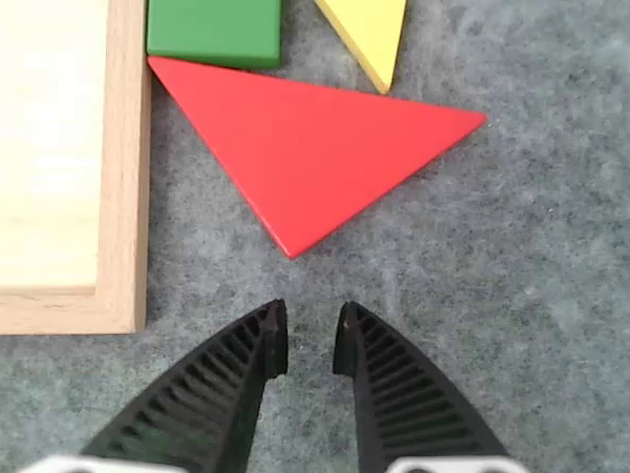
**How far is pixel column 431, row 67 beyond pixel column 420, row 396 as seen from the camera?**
roughly 5.1 cm

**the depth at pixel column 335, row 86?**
roughly 14.6 cm

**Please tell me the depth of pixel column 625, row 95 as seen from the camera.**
roughly 14.6 cm

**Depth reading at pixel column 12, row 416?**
roughly 13.6 cm

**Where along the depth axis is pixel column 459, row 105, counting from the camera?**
roughly 14.6 cm

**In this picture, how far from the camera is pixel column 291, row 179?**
roughly 13.5 cm

